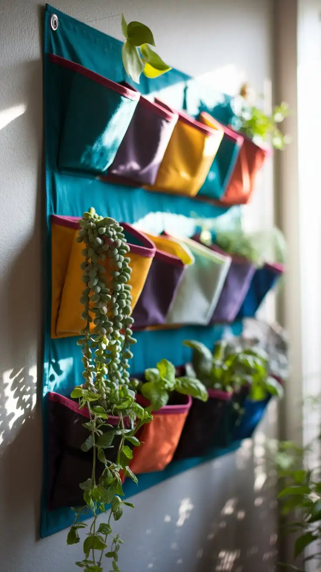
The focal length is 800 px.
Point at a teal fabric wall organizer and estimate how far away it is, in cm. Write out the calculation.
Position in the image: (104, 197)
Edges: (84, 25), (128, 493)
Apparent span = √((128 − 84)² + (493 − 25)²) = 470 px
Physical span ≈ 80.3 cm
Depth = focal length × physical span ÷ apparent span = 800 × 80.3 ÷ 470 = 136.7 cm
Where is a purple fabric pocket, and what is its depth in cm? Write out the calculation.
Position in the image: (70, 451)
Edges: (69, 506), (71, 400)
Apparent span = √((71 − 69)² + (506 − 400)²) = 106 px
Physical span ≈ 17.7 cm
Depth = focal length × physical span ÷ apparent span = 800 × 17.7 ÷ 106 = 133.6 cm
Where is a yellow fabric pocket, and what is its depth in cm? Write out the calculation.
Position in the image: (74, 274)
Edges: (52, 306), (142, 233)
Apparent span = √((142 − 52)² + (306 − 233)²) = 116 px
Physical span ≈ 19.2 cm
Depth = focal length × physical span ÷ apparent span = 800 × 19.2 ÷ 116 = 132.4 cm
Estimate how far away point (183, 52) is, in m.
1.63
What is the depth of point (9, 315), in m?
1.29
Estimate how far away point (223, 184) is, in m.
1.68
